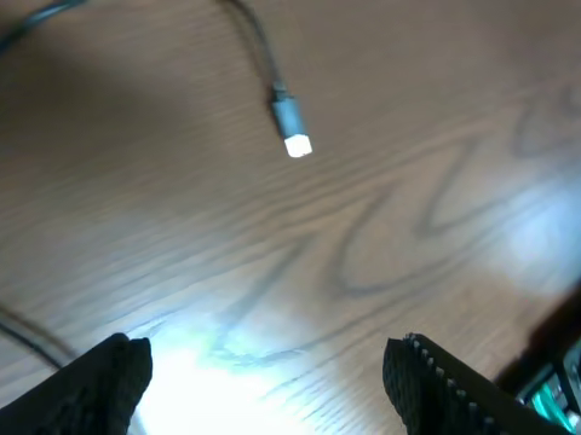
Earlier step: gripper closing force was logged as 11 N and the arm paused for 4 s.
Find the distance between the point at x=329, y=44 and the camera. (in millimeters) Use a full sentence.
The camera is separated from the point at x=329, y=44 by 299 millimetres.

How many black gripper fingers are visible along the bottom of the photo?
Two

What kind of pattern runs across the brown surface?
Wood grain

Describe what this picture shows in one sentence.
Two black gripper fingers reach in over a brown wooden surface where a dark cable with a metal-tipped connector lies, with bright glare on the surface and a dark object with green at the lower right.

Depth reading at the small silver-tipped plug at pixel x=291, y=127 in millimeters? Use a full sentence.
The photo places the small silver-tipped plug at pixel x=291, y=127 at a depth of 269 millimetres.

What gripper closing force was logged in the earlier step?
11 N

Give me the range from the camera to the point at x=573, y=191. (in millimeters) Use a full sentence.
In this image, the depth of the point at x=573, y=191 is roughly 424 millimetres.

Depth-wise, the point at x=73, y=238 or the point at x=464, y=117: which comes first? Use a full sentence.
Between the point at x=73, y=238 and the point at x=464, y=117, the one closer to the camera is the point at x=73, y=238.

